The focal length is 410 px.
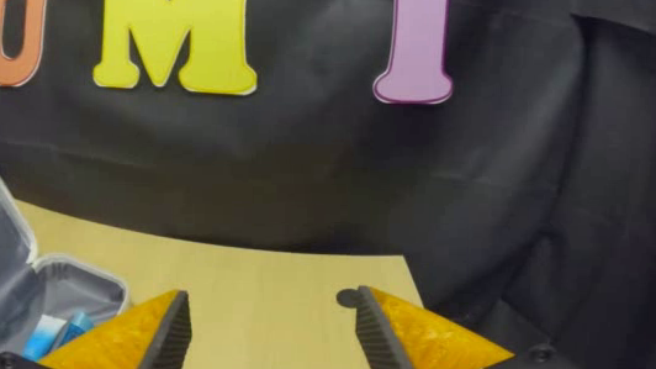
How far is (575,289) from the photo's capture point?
85.6cm

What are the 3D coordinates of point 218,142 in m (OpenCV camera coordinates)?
(-0.201, -0.089, 0.730)

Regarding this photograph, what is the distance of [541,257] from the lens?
95.3 cm

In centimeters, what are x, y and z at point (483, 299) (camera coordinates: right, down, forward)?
(41.7, 34.3, 97.1)

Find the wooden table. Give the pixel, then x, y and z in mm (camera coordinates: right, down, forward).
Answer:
(271,360), at (-77, 317, 578)

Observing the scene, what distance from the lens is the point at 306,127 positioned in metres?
0.725

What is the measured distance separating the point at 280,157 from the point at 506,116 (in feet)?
1.523

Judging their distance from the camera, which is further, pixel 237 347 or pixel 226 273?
pixel 226 273

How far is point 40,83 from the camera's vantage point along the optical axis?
700mm

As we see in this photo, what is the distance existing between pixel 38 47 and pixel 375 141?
75.9cm

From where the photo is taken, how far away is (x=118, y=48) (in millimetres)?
647

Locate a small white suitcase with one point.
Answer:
(0,275)

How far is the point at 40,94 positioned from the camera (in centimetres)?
71.1

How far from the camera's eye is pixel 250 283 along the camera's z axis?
2.467 ft

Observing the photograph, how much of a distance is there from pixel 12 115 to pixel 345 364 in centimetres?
93.7

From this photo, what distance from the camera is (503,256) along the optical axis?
0.903 m

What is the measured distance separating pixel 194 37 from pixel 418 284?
0.775 meters
